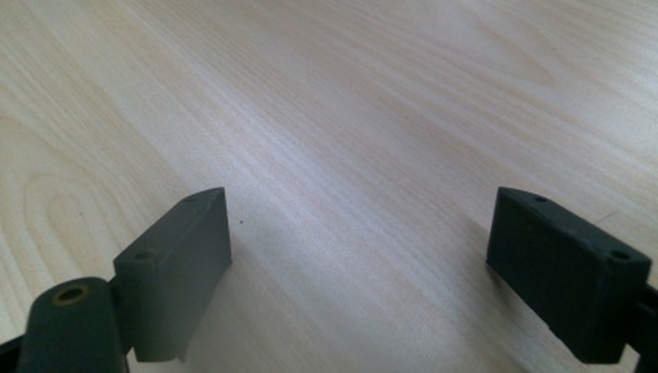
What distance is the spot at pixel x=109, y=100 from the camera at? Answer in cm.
It's about 13.4 centimetres away.
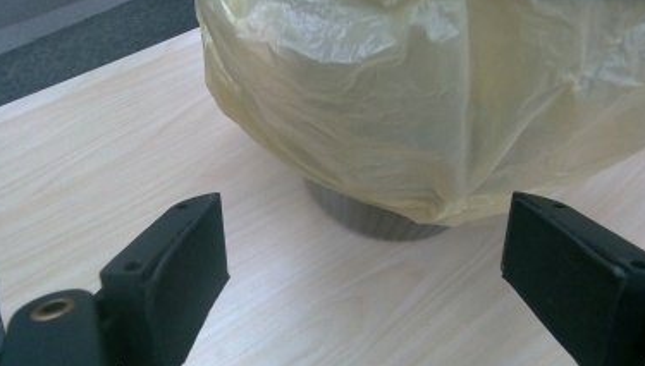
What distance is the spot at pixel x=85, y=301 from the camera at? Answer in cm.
It's about 6.3 centimetres away.
